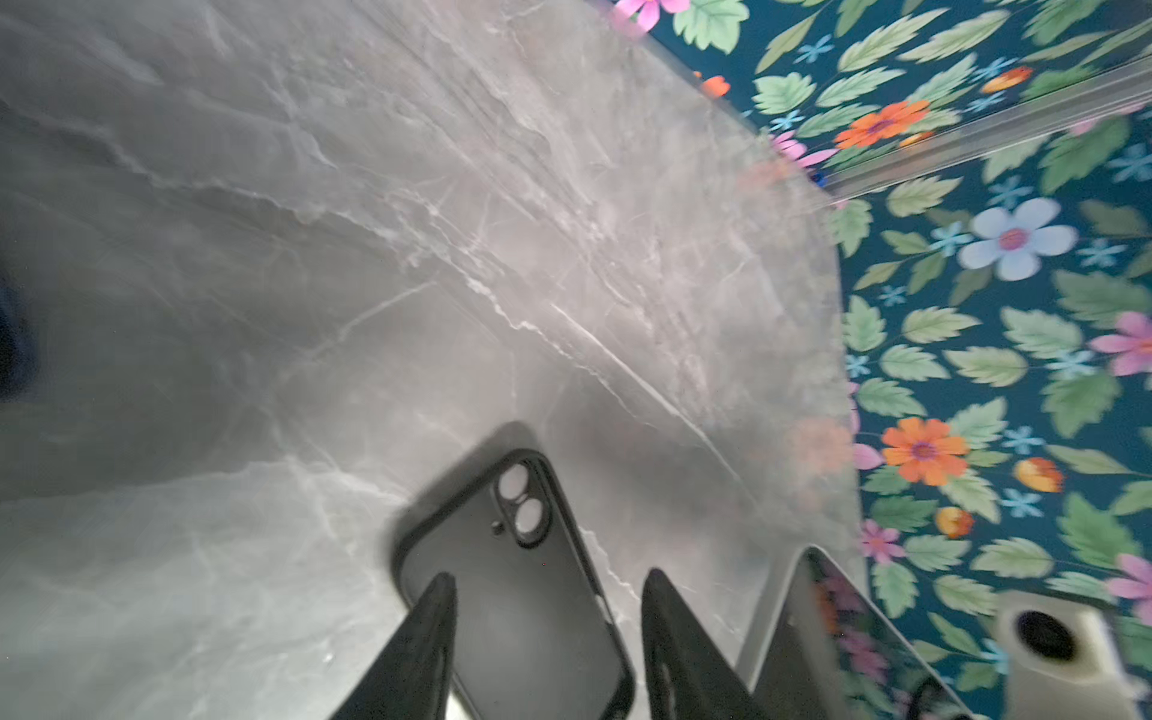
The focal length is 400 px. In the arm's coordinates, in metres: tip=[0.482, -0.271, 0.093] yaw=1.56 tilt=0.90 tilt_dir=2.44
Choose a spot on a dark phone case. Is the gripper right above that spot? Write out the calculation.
Dark phone case: pixel (542, 661)
Where the gripper would land: (423, 539)
Gap right in the picture: about 0.064 m
Gap up in the picture: about -0.060 m
Picture right, in the arm's axes = (cos(yaw), sin(yaw)) = (cos(1.56), sin(1.56)) = (0.011, 1.000)
Picture up, in the arm's axes = (-sin(yaw), cos(yaw)) = (-1.000, 0.011)
Move = gap right * picture right + gap up * picture up = 0.064 * (0.011, 1.000) + (-0.060) * (-1.000, 0.011) = (0.061, 0.063) m
Goal = tip + move = (0.482, -0.271) + (0.061, 0.063) = (0.543, -0.208) m
Length of the move = sqrt(0.061^2 + 0.063^2) = 0.088 m
Lined up (within 0.02 m)? 0.088 >= 0.02, so no
